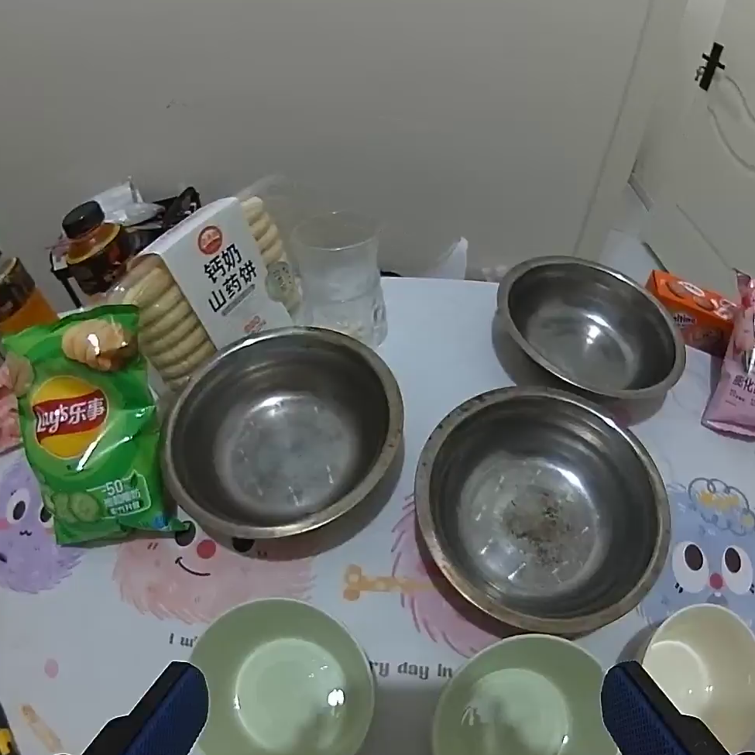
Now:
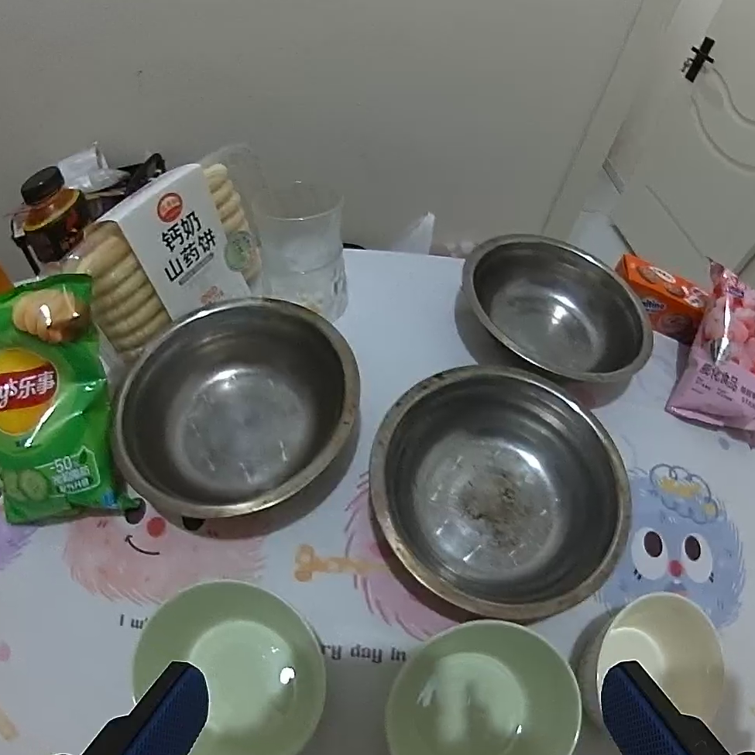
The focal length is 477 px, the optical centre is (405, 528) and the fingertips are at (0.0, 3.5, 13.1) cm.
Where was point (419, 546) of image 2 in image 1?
[465, 565]
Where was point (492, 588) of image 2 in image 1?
[537, 604]
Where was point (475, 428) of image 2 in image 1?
[516, 449]
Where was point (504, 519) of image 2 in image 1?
[547, 538]
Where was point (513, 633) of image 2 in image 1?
[556, 648]
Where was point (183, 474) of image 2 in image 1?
[232, 497]
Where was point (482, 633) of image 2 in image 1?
[526, 648]
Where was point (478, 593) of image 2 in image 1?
[523, 609]
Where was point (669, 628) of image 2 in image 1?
[711, 640]
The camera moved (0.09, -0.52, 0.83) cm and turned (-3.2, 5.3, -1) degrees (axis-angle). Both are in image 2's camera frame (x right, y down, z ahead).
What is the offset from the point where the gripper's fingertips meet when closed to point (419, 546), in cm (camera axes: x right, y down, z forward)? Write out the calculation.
In image 1: (465, 565)
Lens distortion: small
With the camera's turn undone = (465, 565) rotated by (3.2, -5.3, 1) degrees = (420, 539)
Disparity in y = 539 - 546 = -7 px, too small to triangulate
Depth by eye ≈ 32.7 cm
Right of the camera = (x - centre x) * depth / focal length = (419 - 405) * 32.7 / 477 = 1.0 cm
Down from the camera = (y - centre y) * depth / focal length = (546 - 528) * 32.7 / 477 = 1.2 cm
Offset = (right, down, depth) - fingertips = (1.0, 1.2, 32.7) - (0.0, 3.5, 13.1) = (1.0, -2.3, 19.6) cm
Would the fingertips close on that exact spot? no
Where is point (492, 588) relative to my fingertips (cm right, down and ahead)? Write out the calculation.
In image 1: (537, 604)
Lens distortion: too large to triangulate
Depth by eye ≈ 32.3 cm
Right of the camera = (x - centre x) * depth / focal length = (492 - 405) * 32.3 / 477 = 5.9 cm
Down from the camera = (y - centre y) * depth / focal length = (588 - 528) * 32.3 / 477 = 4.1 cm
Offset = (right, down, depth) - fingertips = (5.9, 4.1, 32.3) - (0.0, 3.5, 13.1) = (5.9, 0.6, 19.2) cm
Would the fingertips close on that exact spot? no
